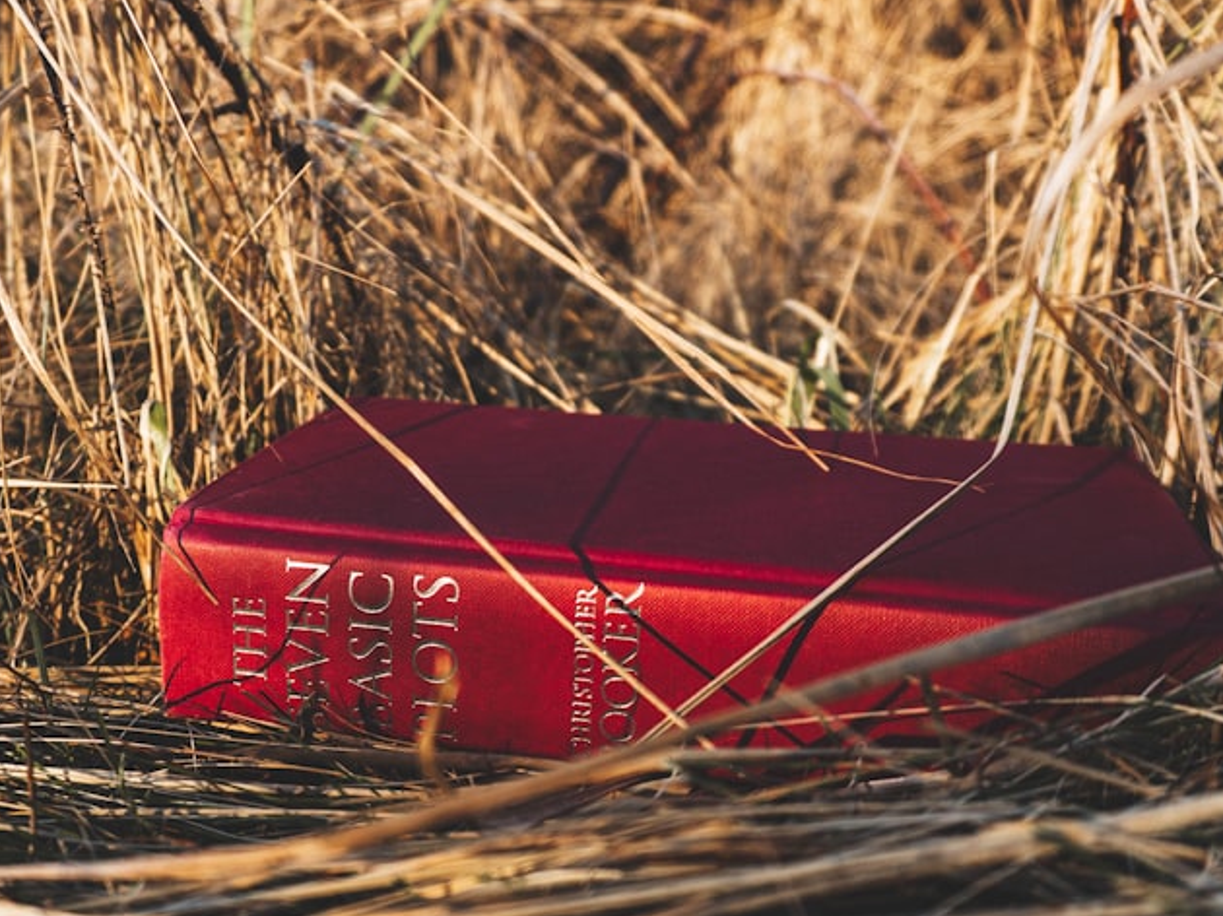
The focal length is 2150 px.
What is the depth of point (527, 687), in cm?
46.7
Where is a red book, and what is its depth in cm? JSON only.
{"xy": [649, 579], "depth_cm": 45.3}
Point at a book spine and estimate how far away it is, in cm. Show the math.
Position in the image: (571, 656)
Opposite edges: (160, 618), (1216, 656)
Size in pixels = sqrt((1216 - 160)^2 + (656 - 618)^2) = 1057 px
Real size ≈ 22.9 cm
Distance = focal length * real size / size in pixels = 2150 * 22.9 / 1057 = 46.6 cm
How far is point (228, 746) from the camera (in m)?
0.489
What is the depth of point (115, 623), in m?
0.553
